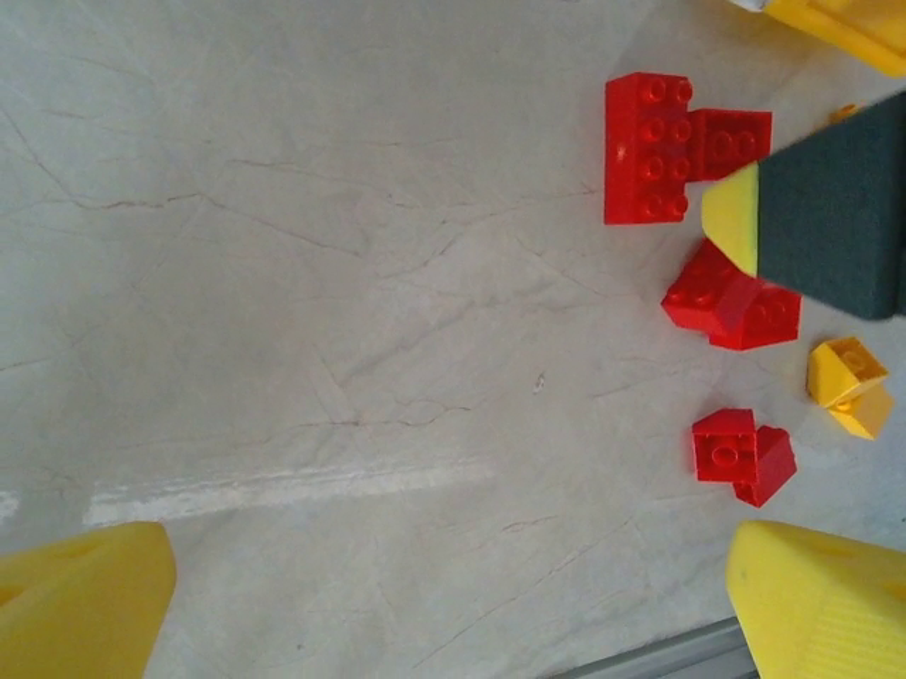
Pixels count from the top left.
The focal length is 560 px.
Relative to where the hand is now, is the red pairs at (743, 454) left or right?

Hmm, right.

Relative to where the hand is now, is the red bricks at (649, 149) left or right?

Hmm, right.

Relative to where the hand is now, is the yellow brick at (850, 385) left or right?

Hmm, right.

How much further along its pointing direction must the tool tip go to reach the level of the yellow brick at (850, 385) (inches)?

Roughly 8.5 inches.

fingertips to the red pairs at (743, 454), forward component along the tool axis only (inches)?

Roughly 6.9 inches.

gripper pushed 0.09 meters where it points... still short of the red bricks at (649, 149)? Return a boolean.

true

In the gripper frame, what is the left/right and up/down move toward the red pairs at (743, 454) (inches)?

It's 6.4 inches right and 4.6 inches down.

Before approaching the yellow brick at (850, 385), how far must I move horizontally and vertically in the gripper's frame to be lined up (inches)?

You'd move 9.5 inches right and 3.8 inches down.

